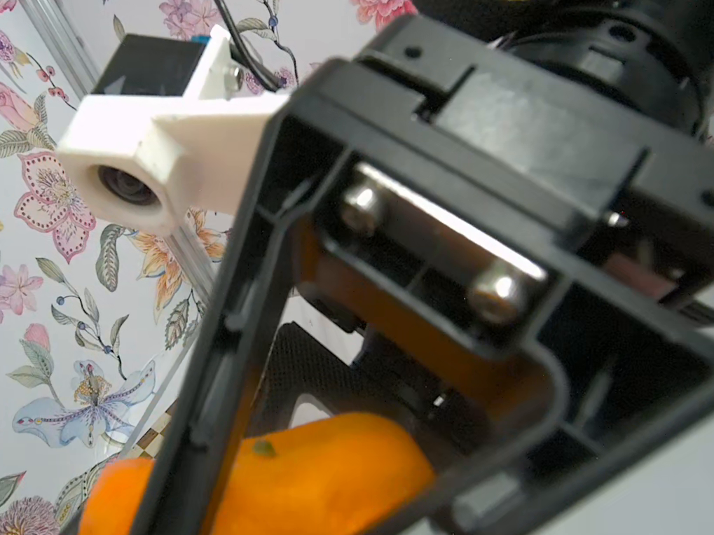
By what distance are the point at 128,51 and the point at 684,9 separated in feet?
0.426

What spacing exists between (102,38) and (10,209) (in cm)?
28.3

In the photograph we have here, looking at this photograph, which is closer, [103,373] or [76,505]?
[76,505]

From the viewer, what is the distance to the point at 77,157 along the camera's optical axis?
0.384 feet

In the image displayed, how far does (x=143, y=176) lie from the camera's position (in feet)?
0.389

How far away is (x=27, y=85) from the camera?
604mm

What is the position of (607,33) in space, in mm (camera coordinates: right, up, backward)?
(51, 47, -113)

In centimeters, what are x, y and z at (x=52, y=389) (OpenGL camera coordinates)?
(-41.3, -15.6, -57.2)

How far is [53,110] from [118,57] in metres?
0.673

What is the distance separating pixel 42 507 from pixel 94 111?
0.619 meters

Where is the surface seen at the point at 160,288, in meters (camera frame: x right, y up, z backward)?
(-0.350, -0.035, -0.786)

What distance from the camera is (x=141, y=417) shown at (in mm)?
683

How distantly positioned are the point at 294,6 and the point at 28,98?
39.7 centimetres

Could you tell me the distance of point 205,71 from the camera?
0.119 metres

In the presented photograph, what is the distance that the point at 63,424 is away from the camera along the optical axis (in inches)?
22.81

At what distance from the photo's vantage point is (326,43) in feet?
2.022

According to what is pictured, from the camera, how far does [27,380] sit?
0.543 metres

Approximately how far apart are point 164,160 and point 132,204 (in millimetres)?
22

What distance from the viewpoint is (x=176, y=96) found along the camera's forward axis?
115mm

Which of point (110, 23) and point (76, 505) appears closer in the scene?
point (76, 505)
